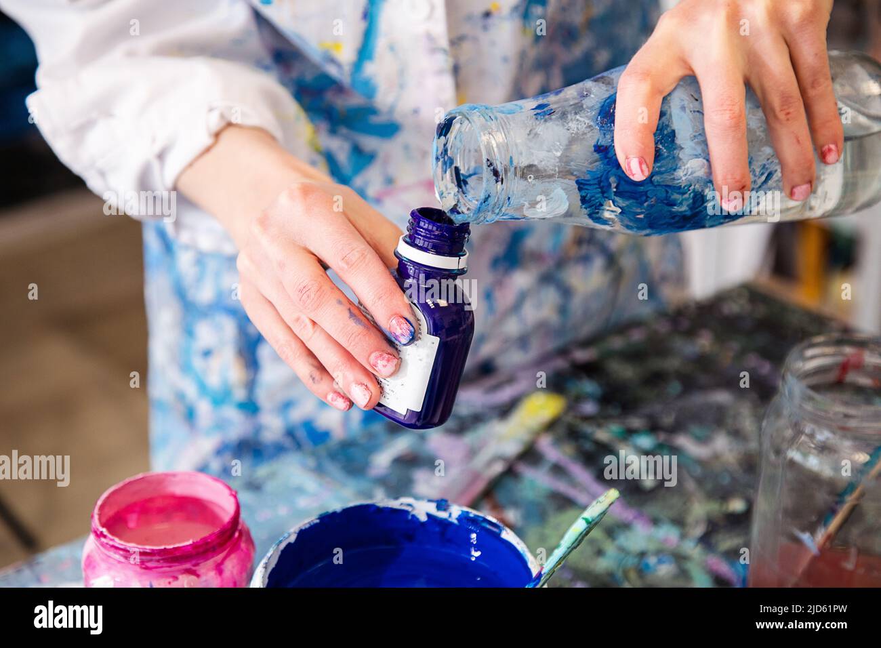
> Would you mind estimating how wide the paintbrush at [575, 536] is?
0.3 in.
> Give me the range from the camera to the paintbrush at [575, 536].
24.7 in.
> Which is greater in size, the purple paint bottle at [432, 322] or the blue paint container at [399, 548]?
The blue paint container.
